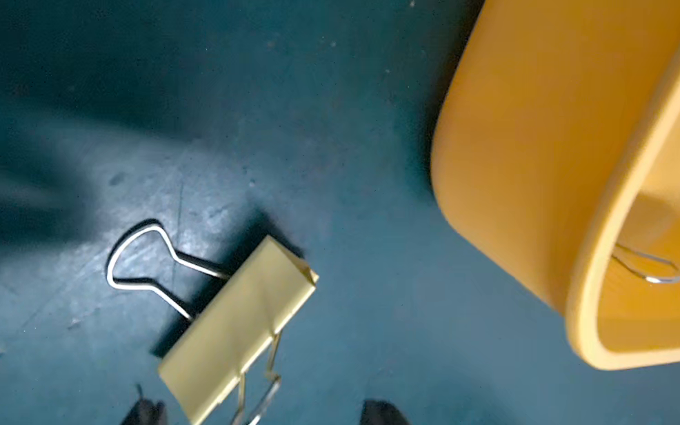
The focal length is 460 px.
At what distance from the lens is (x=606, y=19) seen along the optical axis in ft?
0.367

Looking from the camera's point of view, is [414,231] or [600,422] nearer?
[414,231]

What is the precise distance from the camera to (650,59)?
104mm

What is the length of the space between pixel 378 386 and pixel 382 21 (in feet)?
0.489

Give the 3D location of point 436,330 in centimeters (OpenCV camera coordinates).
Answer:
(4.1, 4.8, 22.4)

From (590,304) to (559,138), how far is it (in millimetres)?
37

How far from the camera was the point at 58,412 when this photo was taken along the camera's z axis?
12.6 centimetres

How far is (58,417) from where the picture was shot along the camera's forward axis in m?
0.127

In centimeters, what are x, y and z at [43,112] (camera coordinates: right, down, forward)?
(-6.5, -2.0, 9.0)

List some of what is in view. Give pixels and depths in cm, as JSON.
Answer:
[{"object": "storage box", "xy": [534, 66], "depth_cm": 12.5}, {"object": "pale yellow clip", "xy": [236, 329], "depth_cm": 13.5}]

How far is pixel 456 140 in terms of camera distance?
0.145 metres

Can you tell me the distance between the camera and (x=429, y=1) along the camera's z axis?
0.139 meters

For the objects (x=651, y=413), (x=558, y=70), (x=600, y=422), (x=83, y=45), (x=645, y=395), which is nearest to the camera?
(x=83, y=45)

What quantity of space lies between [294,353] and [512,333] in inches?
5.64

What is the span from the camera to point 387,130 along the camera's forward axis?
0.501ft

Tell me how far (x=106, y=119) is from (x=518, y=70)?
0.106 meters

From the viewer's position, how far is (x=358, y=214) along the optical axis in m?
0.162

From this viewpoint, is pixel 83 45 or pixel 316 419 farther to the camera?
pixel 316 419
